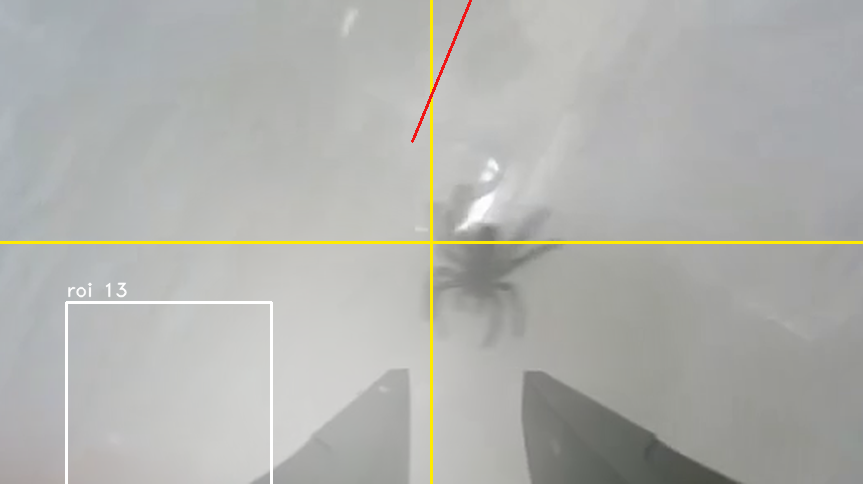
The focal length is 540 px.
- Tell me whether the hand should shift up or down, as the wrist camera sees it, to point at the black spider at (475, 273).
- Up.
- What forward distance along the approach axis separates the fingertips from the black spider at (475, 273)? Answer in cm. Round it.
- 2 centimeters.
